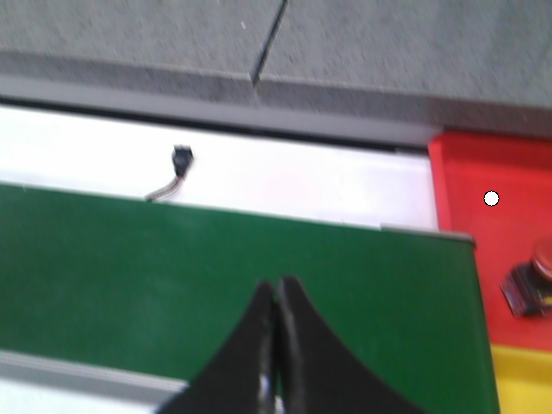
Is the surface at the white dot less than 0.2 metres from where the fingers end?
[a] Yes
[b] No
[b] No
